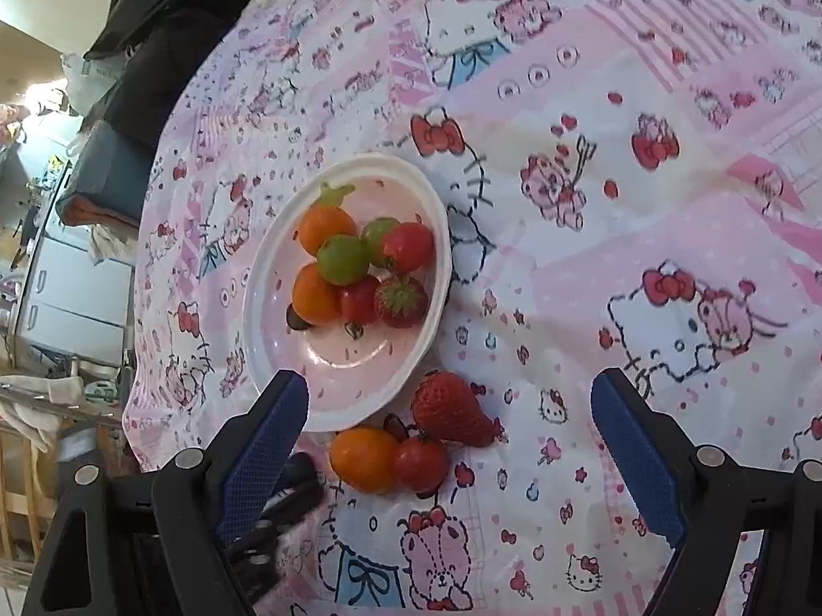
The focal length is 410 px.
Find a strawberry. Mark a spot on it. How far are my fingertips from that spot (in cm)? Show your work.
Where the fingertips would meet: at (452, 377), depth ≈ 12.9 cm
Strawberry: at (445, 408), depth ≈ 19.1 cm
Forward = object depth - fingertip depth = 19.1 - 12.9 = 6.2 cm
Right of the fingertips ≈ -0.3 cm
Down from the fingertips ≈ 3.4 cm
Straight-line distance = √(forward² + right² + down²) = √(6.2² + (-0.3)² + 3.4²) = 7.1 cm
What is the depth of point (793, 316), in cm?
11.9
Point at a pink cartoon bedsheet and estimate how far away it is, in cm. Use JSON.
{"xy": [687, 80], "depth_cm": 17.3}
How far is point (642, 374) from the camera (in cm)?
15.0
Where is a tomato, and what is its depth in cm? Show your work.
Location: (408, 247)
Edges: (384, 255), (433, 237)
Span in pixels = √((433 - 384)² + (255 - 237)²) = 52 px
Actual span ≈ 3.0 cm
Depth = focal length · actual span / span in pixels = 410 · 3.0 / 52 = 23.7 cm
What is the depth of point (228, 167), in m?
0.440
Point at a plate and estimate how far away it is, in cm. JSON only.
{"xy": [353, 375], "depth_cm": 26.1}
